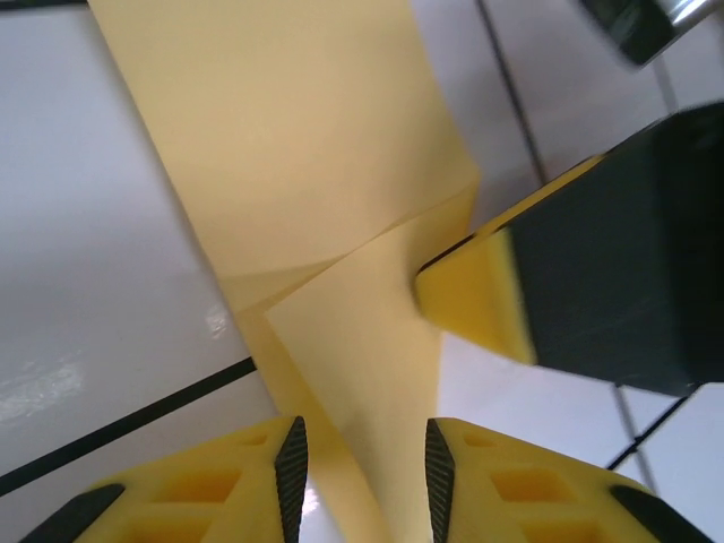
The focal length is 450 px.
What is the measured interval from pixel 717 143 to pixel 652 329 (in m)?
0.04

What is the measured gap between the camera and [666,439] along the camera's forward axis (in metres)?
0.19

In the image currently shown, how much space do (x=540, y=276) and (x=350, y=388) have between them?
0.06 metres

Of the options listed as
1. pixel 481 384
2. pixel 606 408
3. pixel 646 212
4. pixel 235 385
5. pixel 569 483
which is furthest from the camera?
pixel 606 408

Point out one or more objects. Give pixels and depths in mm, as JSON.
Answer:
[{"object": "paper", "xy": [304, 148], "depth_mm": 130}]

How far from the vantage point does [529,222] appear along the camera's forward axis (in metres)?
0.10

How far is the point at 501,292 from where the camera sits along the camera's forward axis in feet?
0.36

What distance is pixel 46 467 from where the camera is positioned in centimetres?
9.8

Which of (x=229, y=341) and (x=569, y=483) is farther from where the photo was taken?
(x=229, y=341)

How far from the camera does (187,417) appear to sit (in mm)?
111

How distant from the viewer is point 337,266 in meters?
0.13

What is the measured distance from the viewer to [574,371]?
0.11m

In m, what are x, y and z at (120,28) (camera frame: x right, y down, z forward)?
(-0.060, -0.062, 0.112)

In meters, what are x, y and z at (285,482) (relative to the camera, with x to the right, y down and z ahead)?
(-0.013, 0.037, 0.080)

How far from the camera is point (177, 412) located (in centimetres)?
11.0

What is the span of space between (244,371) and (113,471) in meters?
0.04

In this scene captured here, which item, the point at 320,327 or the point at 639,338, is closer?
the point at 639,338

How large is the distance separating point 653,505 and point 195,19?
0.471 feet
